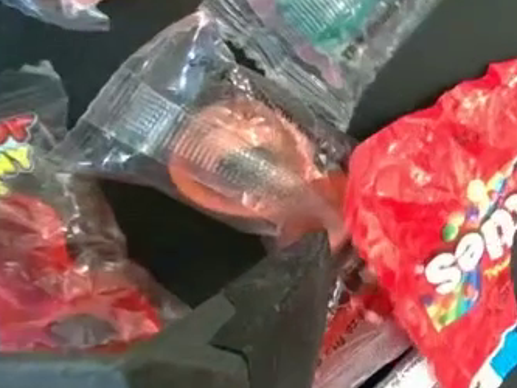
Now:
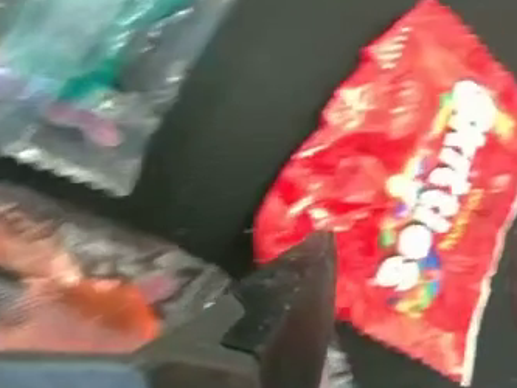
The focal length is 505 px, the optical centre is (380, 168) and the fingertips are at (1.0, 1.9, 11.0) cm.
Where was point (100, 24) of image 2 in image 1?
out of view
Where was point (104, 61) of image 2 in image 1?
[351, 19]
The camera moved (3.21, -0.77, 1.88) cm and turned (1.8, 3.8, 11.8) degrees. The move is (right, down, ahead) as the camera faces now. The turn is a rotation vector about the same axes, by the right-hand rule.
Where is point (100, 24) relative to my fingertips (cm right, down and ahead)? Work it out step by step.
Match in image 1: out of view, so can't triangulate
Estimated depth ≈ 9.3 cm
Right of the camera = (x - centre x) * depth / focal length = (100 - 380) * 9.3 / 505 = -5.2 cm
Down from the camera = (y - centre y) * depth / focal length = (24 - 168) * 9.3 / 505 = -2.7 cm
Offset = (right, down, depth) - fingertips = (-5.2, -2.7, 9.3) - (1.0, 1.9, 11.0) = (-6.2, -4.6, -1.7) cm
Between the fingers? no
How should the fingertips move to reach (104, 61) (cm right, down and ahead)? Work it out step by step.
Match in image 1: (351, 19)
Lens distortion: small
Without the rotation = (351, 19) rotated by (-1.8, -3.8, -11.8) degrees = (290, 47)
Parallax in x = 290 - 104 = 186 px
Pixels from centre = 290 - 380 = -90 px
Depth = (focal length * move right - pixels from centre * move ahead) / parallax = (505 * 3.21 - (-90) * 1.88) / 186 = (1621.05 - (-169.2)) / 186 = 1790.25 / 186 = 9.6 cm
Right of the camera = (x - centre x) * depth / focal length = (104 - 380) * 9.6 / 505 = -5.2 cm
Down from the camera = (y - centre y) * depth / focal length = (61 - 168) * 9.6 / 505 = -2.0 cm
Offset = (right, down, depth) - fingertips = (-5.2, -2.0, 9.6) - (1.0, 1.9, 11.0) = (-6.2, -3.9, -1.4) cm
Between the fingers? no
